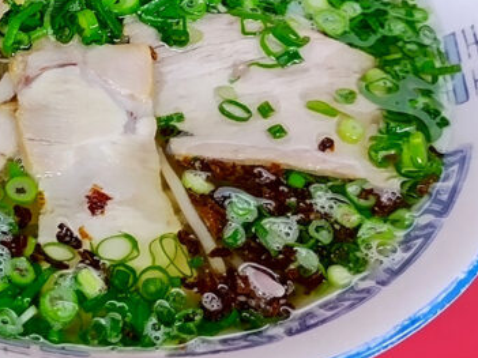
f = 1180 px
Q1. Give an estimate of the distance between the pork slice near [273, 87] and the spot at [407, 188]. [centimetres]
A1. 4

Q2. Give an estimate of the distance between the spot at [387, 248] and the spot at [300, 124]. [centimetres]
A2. 4

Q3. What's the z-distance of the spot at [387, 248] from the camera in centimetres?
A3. 26

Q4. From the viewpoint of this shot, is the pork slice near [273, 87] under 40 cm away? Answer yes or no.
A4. yes

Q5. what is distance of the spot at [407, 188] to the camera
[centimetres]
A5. 27

